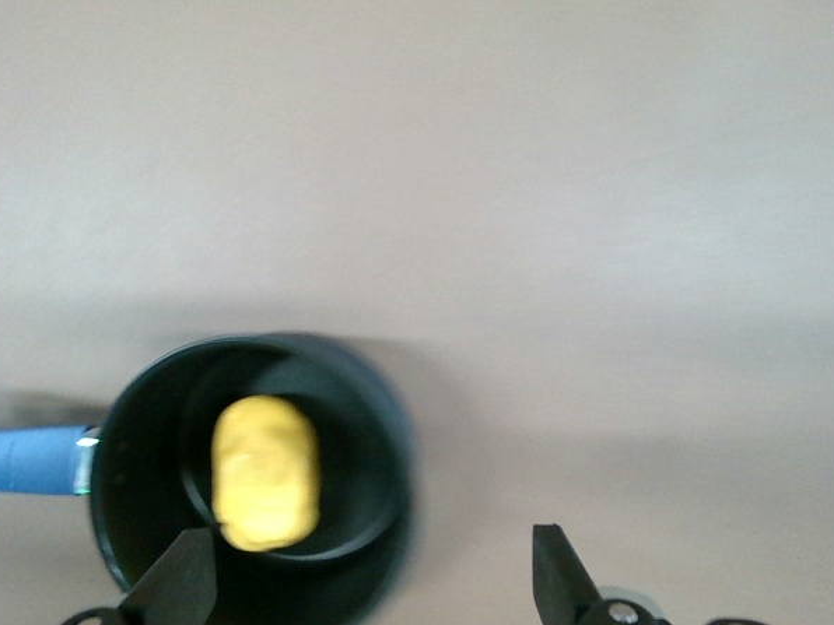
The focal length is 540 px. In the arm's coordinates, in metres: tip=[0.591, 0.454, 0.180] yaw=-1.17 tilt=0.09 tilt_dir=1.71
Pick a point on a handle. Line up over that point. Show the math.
Handle: at (46, 460)
Going straight down, the gripper lands at: (413, 406)
Offset right in the image ~ -0.181 m
Offset up in the image ~ -0.011 m
Image right, in the arm's axes = (cos(yaw), sin(yaw)) = (cos(-1.17), sin(-1.17)) = (0.390, -0.921)
Image up, in the arm's axes = (-sin(yaw), cos(yaw)) = (0.921, 0.390)
Move = offset right * image right + offset up * image up = -0.181 * (0.390, -0.921) + (-0.011) * (0.921, 0.390) = (-0.081, 0.162) m
New position = tip + move = (0.591, 0.454) + (-0.081, 0.162) = (0.510, 0.616) m
Distance to move = sqrt((-0.081)**2 + 0.162**2) = 0.181 m
Lined up before the move (within 0.02 m)? 0.181 >= 0.02, so no
